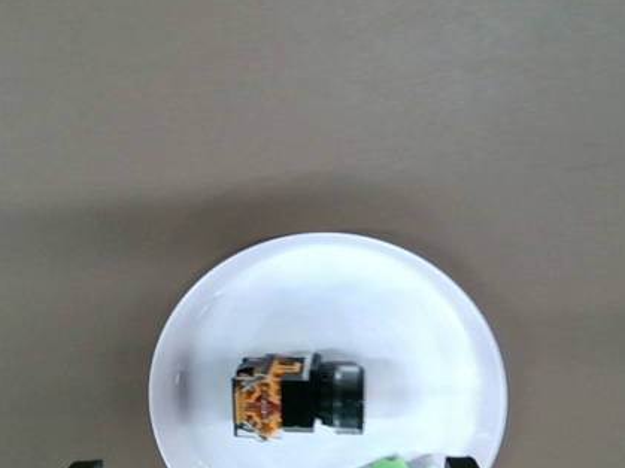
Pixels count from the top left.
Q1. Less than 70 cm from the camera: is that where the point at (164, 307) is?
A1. Yes.

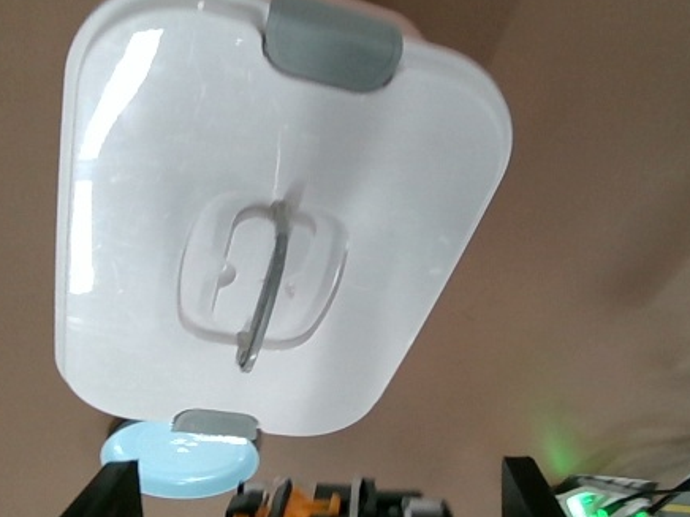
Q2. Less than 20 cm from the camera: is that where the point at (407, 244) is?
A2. No.

